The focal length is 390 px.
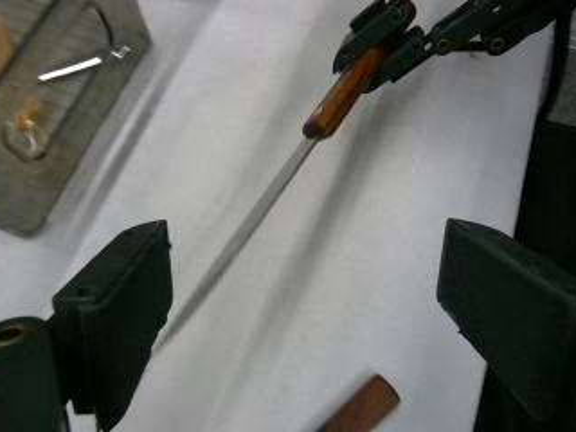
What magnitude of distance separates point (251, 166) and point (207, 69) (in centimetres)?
7.5

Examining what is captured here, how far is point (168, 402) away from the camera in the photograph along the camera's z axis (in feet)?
0.613

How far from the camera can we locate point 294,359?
19.5cm

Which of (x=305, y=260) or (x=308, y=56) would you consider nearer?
(x=305, y=260)

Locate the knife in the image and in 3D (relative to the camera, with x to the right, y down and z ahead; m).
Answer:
[254,216], at (-0.019, 0.000, 0.218)

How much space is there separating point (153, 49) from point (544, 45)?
0.840 ft

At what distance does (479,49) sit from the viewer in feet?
0.585

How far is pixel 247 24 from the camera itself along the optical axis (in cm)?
26.1

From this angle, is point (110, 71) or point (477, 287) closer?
point (477, 287)

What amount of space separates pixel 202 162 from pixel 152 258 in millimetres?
150

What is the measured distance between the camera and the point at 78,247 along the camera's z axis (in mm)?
210

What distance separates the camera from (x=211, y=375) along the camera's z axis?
0.627ft

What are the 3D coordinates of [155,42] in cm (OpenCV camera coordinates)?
(-8.8, -11.5, 25.5)

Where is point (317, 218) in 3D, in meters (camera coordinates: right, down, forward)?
(0.016, 0.001, 0.218)

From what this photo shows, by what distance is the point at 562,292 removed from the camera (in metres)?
0.067

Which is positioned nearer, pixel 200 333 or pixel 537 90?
pixel 200 333

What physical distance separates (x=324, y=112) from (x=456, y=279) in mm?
101

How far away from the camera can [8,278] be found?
20.3cm
